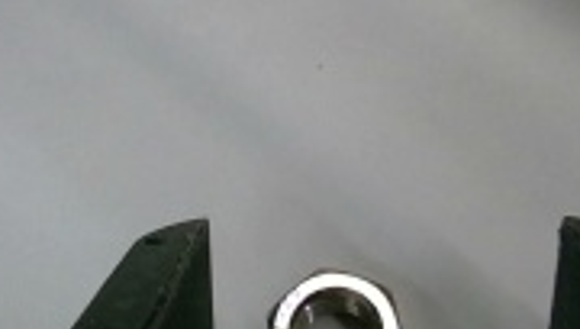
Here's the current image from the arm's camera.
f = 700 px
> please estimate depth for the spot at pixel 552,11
roughly 147 mm
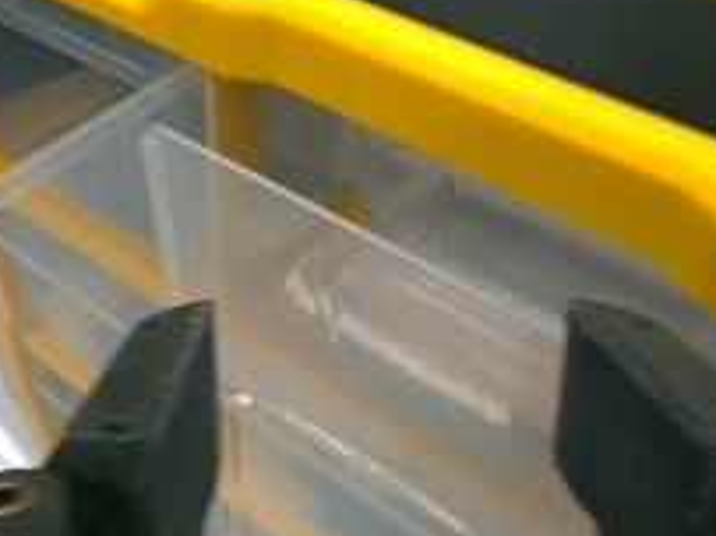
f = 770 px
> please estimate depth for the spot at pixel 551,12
roughly 145 mm
